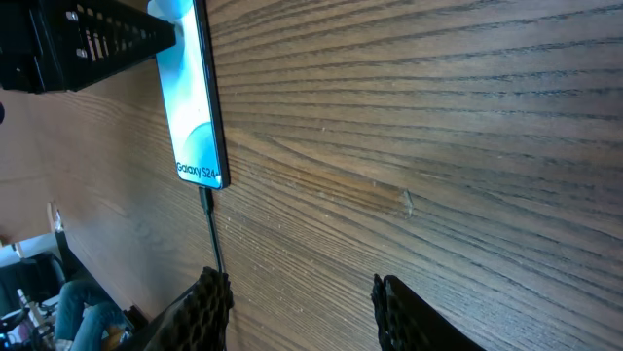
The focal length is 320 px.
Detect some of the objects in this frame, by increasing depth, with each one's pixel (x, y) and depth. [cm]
smartphone: [186, 69], 24.6 cm
black charging cable: [205, 194], 29.0 cm

